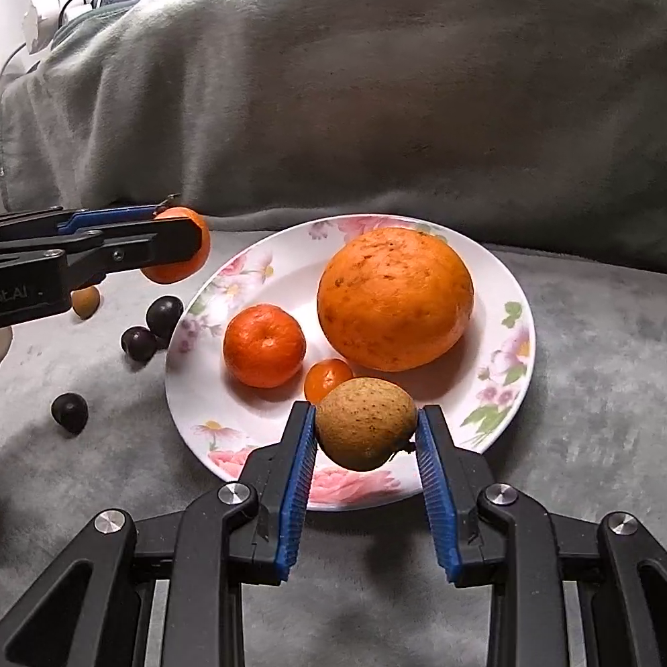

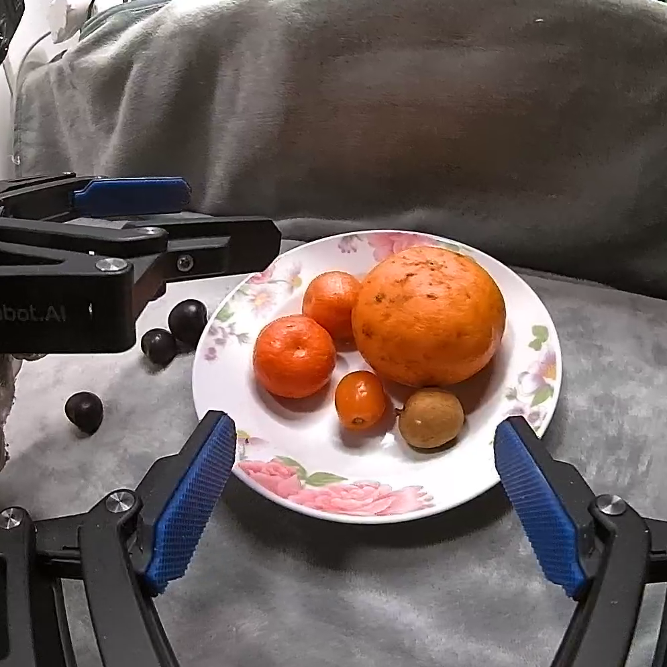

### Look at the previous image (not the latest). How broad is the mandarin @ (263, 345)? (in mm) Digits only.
41

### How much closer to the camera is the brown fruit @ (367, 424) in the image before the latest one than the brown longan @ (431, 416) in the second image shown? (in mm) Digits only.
58

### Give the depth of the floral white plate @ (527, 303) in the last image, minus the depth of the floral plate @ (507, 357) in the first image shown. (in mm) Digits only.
31

